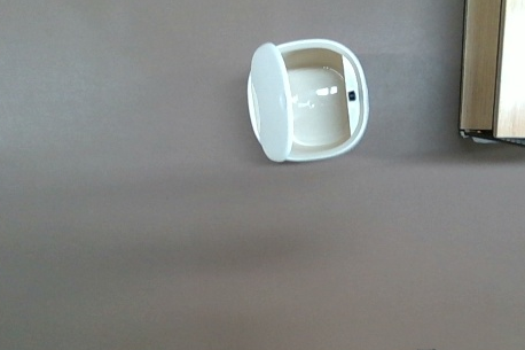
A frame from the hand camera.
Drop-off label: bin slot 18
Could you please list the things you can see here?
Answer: White lidded container, part of a wooden object, greyish-brown surface
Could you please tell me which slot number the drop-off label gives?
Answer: 18
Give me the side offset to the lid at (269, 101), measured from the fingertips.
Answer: 4.1 centimeters left.
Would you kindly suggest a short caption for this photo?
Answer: Open white container on a greyish-brown surface
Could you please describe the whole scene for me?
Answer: A small white container with its lid open sits on a plain greyish-brown surface, and its glossy cream interior is visible. Part of a light wooden object with a dark edge shows at the upper right. The rest of the surface is mostly empty, with some soft shading across it.
